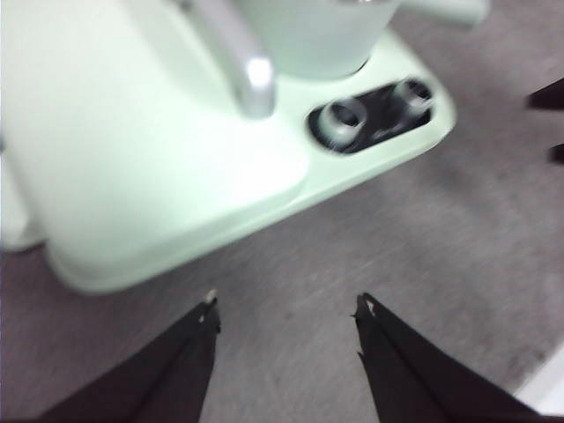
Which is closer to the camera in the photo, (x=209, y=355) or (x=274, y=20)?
(x=209, y=355)

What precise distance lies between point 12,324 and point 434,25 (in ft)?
1.831

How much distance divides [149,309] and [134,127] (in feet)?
0.412

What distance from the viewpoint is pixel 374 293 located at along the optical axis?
0.330 meters

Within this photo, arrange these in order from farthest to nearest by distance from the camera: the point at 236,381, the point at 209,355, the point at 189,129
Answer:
the point at 236,381 > the point at 189,129 > the point at 209,355

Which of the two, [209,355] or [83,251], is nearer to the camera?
[209,355]

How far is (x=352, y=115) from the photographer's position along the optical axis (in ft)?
1.014

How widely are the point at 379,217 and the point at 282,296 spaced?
0.121 meters

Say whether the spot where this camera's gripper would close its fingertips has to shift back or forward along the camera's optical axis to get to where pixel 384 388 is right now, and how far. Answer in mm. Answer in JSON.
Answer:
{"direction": "back", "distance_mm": 27}

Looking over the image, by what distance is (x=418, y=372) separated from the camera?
78 millimetres

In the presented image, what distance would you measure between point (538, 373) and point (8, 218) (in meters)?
0.397

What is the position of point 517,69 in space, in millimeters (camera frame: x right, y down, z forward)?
(302, -188, 531)

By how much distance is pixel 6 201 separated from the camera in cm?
21.3

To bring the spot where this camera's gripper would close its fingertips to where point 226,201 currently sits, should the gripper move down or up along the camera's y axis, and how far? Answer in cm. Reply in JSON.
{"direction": "up", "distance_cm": 3.6}

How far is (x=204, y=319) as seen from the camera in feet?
0.335

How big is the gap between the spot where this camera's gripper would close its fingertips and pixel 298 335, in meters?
0.187

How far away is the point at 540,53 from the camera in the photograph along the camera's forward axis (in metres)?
0.564

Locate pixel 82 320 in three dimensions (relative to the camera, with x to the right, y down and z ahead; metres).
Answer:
(-0.137, 0.072, 0.266)

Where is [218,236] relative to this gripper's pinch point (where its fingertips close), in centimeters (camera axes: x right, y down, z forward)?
(-4.6, -1.3, 13.7)

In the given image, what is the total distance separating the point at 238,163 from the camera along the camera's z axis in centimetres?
24.9

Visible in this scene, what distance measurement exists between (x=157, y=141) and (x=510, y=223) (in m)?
0.345

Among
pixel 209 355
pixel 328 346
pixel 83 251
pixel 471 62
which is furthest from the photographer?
pixel 471 62

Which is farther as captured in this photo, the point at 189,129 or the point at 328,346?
the point at 328,346

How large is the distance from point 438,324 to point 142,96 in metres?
0.283

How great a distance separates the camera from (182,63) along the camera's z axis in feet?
0.896

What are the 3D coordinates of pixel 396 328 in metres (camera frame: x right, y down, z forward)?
(0.026, 0.028, 0.096)

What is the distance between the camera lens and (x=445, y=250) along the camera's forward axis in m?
0.367
